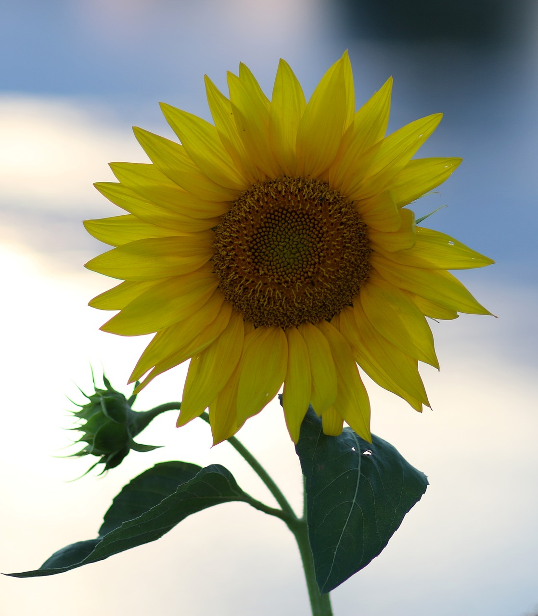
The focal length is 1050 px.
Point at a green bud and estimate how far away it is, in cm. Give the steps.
Location: (111, 426)
Edge pixels: (106, 377), (107, 469)
Apparent size = √((107 − 106)² + (469 − 377)²) = 92 px
Physical size ≈ 3.3 cm
Depth = focal length × physical size / apparent size = 1050 × 3.3 / 92 = 37.7 cm
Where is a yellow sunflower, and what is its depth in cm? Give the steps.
Location: (282, 253)
Edge pixels: (97, 188), (485, 312)
Apparent size = √((485 − 97)² + (312 − 188)²) = 407 px
Physical size ≈ 13.6 cm
Depth = focal length × physical size / apparent size = 1050 × 13.6 / 407 = 35.1 cm
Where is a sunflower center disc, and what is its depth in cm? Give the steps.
Location: (291, 252)
Edge pixels: (215, 271), (366, 234)
Apparent size = √((366 − 215)² + (271 − 234)²) = 155 px
Physical size ≈ 5.3 cm
Depth = focal length × physical size / apparent size = 1050 × 5.3 / 155 = 35.9 cm
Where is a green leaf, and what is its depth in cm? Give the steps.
Location: (147, 512)
Edge pixels: (13, 576), (226, 469)
Apparent size = √((226 − 13)² + (576 − 469)²) = 238 px
Physical size ≈ 8.4 cm
Depth = focal length × physical size / apparent size = 1050 × 8.4 / 238 = 37.1 cm
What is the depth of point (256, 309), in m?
0.37
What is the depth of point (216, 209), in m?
0.36
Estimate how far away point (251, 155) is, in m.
0.34
